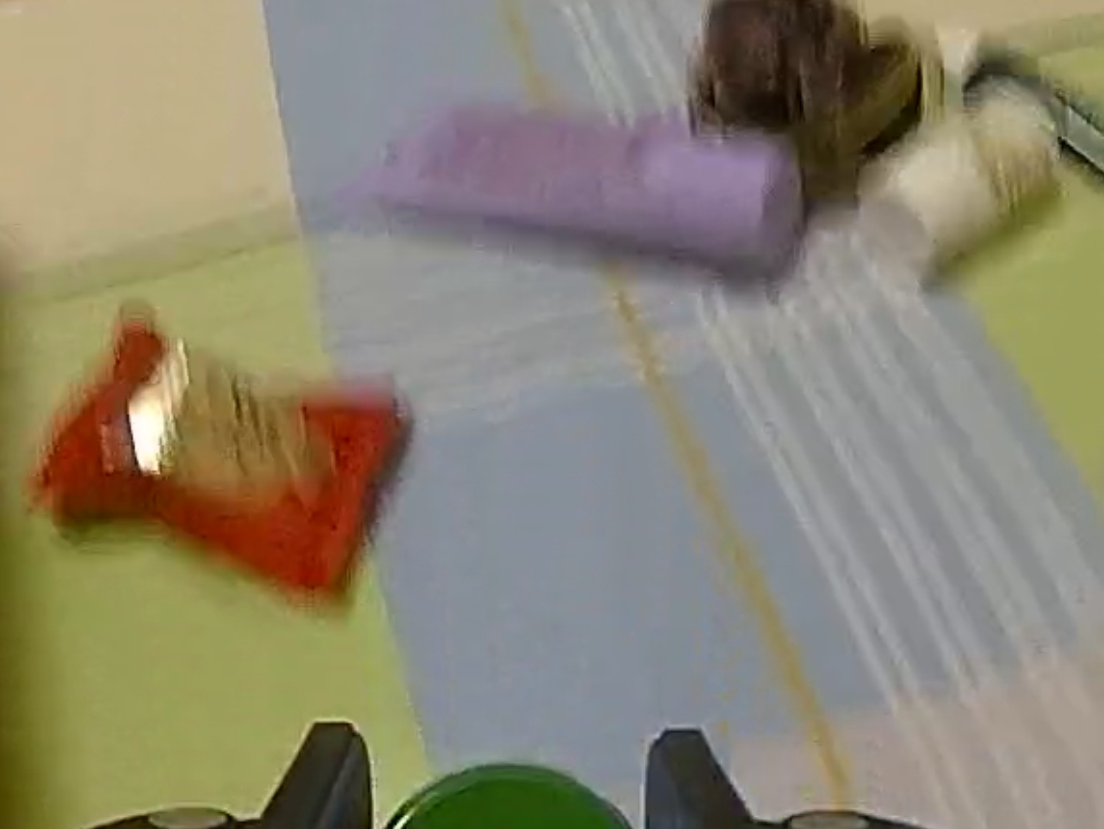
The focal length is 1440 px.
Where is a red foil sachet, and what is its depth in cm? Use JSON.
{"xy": [272, 481], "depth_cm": 29.3}
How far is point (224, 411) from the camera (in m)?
0.297
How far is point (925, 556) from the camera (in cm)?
28.3
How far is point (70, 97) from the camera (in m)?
0.410
